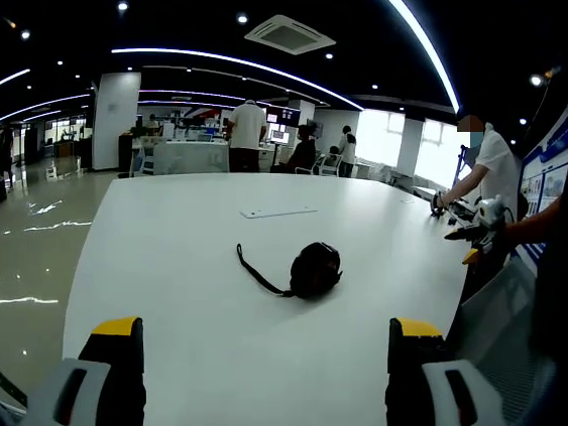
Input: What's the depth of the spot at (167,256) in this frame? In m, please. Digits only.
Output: 0.385
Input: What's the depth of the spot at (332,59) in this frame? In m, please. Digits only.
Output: 3.662
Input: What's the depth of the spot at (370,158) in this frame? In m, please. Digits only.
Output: 6.032
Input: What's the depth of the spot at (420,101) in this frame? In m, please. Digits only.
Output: 4.086
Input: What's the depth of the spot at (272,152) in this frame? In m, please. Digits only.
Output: 4.042
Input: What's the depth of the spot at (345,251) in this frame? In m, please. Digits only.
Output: 0.547
